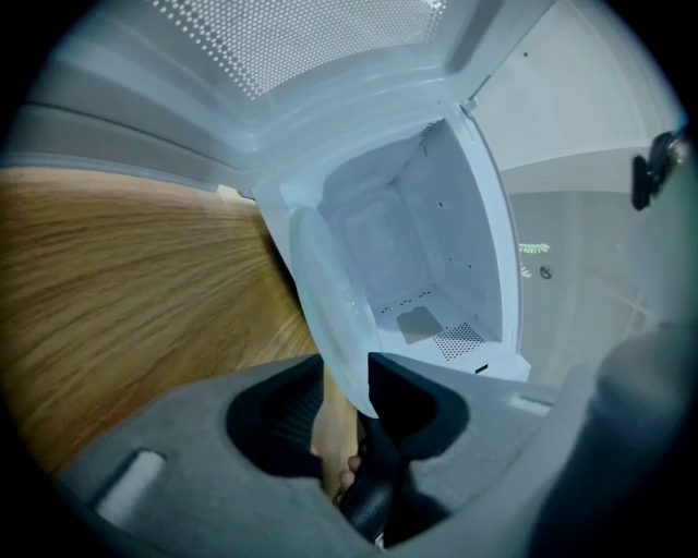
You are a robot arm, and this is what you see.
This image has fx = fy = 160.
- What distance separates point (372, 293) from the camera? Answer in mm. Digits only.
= 429
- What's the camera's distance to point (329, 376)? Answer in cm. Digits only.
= 17.5
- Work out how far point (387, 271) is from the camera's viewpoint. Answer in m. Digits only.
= 0.410
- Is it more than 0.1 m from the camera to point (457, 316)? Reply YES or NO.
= YES
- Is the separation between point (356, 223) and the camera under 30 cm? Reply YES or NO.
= NO
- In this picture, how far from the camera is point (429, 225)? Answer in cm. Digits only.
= 30.2
